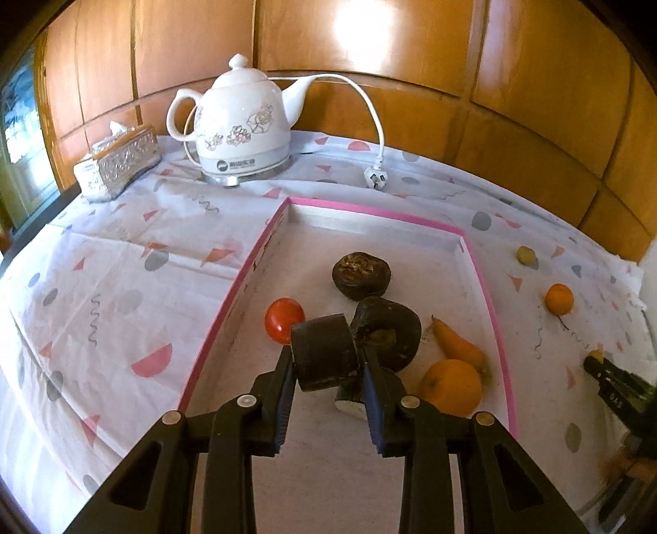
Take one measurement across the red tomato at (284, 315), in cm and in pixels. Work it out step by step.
Real span ≈ 2.8 cm
Endpoints: (270, 338), (295, 300)
Span in pixels = √((295 - 270)² + (338 - 300)²) = 45 px
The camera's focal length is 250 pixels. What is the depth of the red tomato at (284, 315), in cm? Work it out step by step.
Depth = focal length × real span / span in pixels = 250 × 2.8 / 45 = 15.6 cm
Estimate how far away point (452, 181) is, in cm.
38.3
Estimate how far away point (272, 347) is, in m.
0.16
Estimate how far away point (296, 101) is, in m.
0.29
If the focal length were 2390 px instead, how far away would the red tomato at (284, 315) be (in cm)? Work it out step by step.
Depth = focal length × real span / span in pixels = 2390 × 2.8 / 45 = 148.7 cm
